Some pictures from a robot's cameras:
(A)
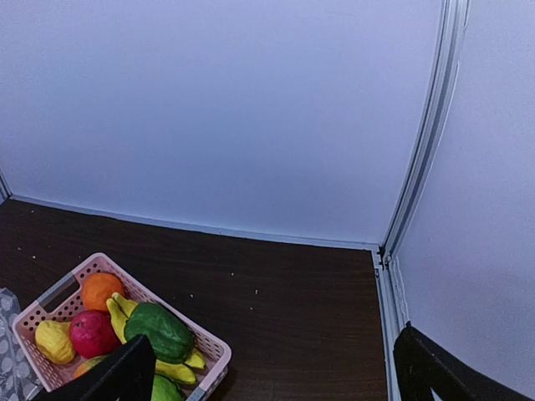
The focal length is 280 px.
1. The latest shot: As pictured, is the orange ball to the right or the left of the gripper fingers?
left
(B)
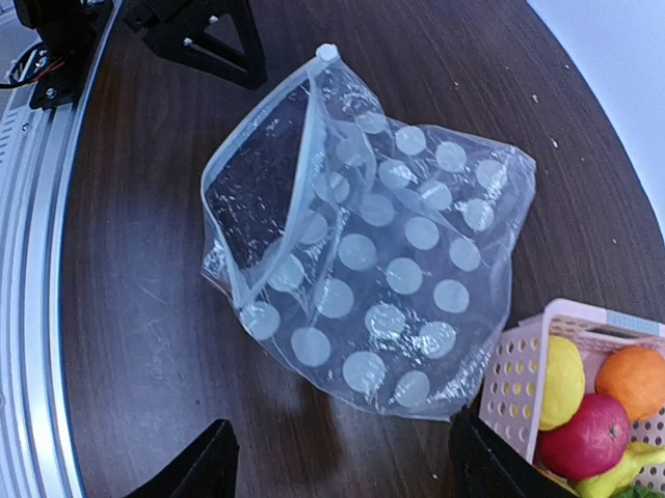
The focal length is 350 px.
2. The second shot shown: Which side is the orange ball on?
right
